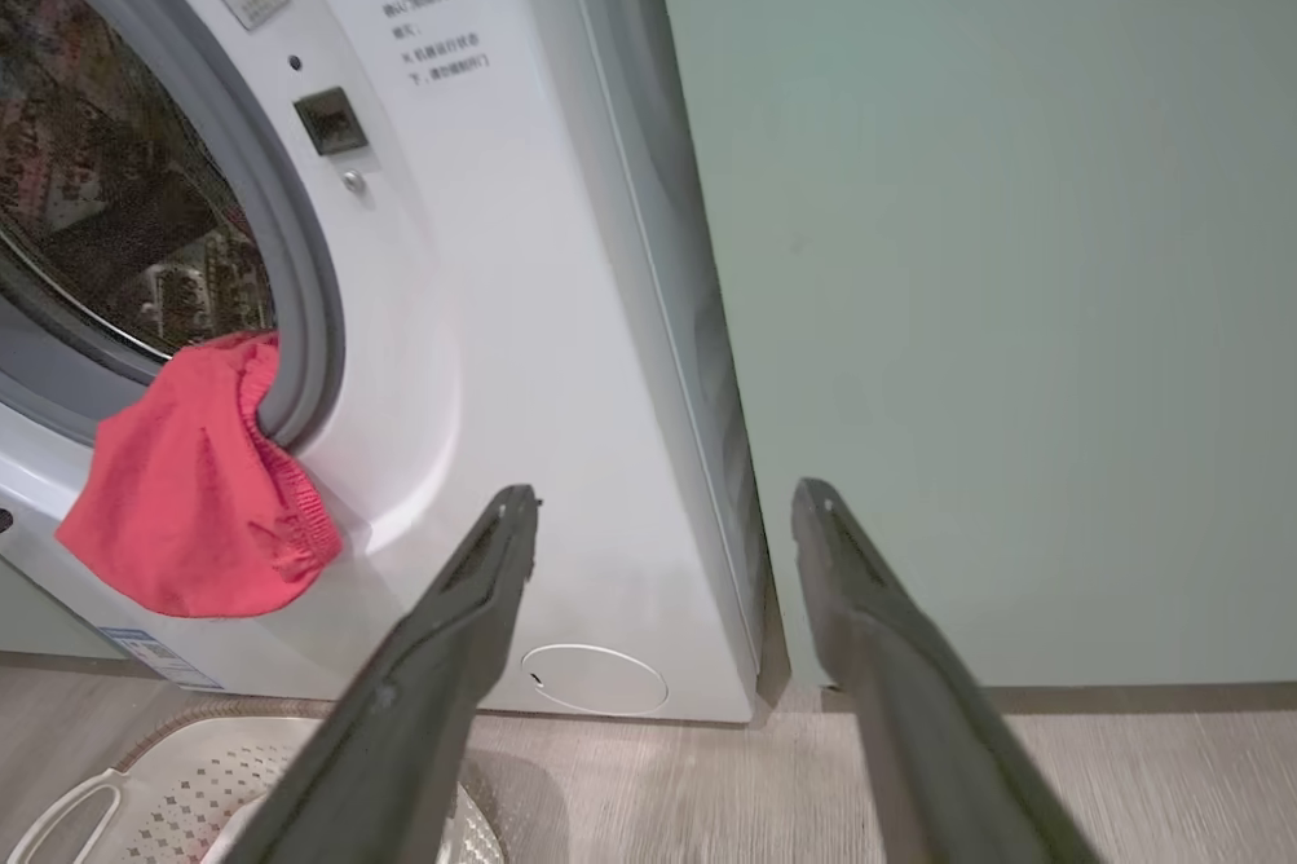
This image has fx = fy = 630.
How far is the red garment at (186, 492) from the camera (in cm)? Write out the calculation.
Physical size ≈ 14.0 cm
Edge pixels: (57, 533), (293, 459)
Size in pixels = √((293 - 57)² + (533 - 459)²) = 247 px
Depth = focal length · physical size / size in pixels = 630 · 14.0 / 247 = 35.7 cm
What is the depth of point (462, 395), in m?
0.305
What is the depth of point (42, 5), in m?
0.472
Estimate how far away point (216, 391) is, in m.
0.367
